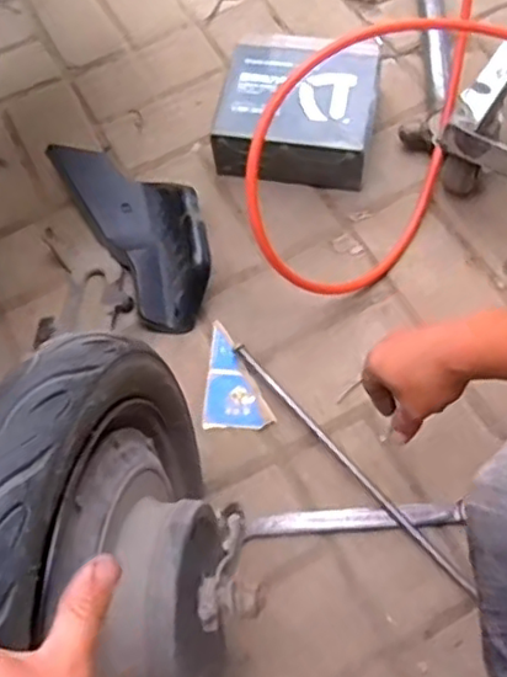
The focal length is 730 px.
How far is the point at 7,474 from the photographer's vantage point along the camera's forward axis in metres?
0.385

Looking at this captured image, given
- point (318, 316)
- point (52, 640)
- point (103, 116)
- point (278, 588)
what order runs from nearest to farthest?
1. point (52, 640)
2. point (278, 588)
3. point (318, 316)
4. point (103, 116)

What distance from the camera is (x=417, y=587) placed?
0.679 metres

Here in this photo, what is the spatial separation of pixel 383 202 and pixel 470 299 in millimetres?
157

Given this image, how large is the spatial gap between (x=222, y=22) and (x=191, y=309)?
453 mm

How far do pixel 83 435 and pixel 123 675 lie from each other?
15.3 centimetres

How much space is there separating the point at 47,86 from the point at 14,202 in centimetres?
19.1

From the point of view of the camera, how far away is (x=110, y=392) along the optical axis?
0.470 m

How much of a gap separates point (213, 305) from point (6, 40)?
52.7cm

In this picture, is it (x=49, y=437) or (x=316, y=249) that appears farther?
(x=316, y=249)

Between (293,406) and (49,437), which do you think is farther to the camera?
(293,406)

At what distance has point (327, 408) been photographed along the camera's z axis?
0.745 metres

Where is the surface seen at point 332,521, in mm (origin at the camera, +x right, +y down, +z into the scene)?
(74, 171, 703)

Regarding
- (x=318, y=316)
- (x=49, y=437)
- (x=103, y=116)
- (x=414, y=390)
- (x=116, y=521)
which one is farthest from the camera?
(x=103, y=116)

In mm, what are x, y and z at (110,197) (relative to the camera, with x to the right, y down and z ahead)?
(-171, -168, 863)

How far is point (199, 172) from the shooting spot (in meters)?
0.879

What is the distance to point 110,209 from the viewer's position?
0.857 metres

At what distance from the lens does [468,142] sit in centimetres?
72.7

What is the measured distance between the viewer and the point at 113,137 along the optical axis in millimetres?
911

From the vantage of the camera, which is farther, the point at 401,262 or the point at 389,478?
the point at 401,262

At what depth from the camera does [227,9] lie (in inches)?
39.25

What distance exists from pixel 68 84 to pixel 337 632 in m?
0.743

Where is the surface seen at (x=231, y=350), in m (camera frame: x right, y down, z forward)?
(-0.023, 0.012, 0.778)
